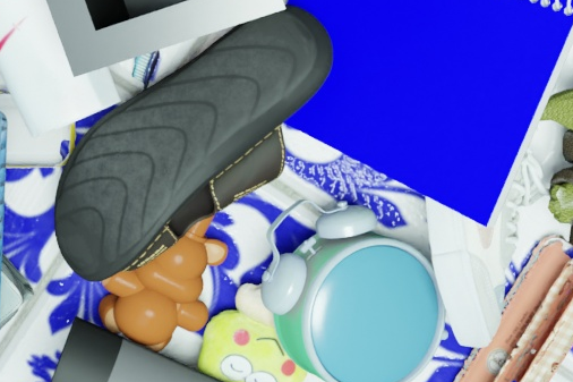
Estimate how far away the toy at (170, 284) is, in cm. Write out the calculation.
Edges: (103, 325), (227, 247)
Physical size parallel to the image plane ≈ 11.8 cm
Size in the image = √((227 − 103)² + (325 − 247)²) = 146 px
Focal length ≈ 1040 px
Depth = focal length × physical size / size in the image = 1040 × 11.8 / 146 = 84.1 cm
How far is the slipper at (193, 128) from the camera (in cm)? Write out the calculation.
Edges: (56, 237), (332, 50)
Physical size parallel to the image plane ≈ 25.4 cm
Size in the image = √((332 − 56)² + (237 − 50)²) = 333 px
Depth = focal length × physical size / size in the image = 1040 × 25.4 / 333 = 79.3 cm
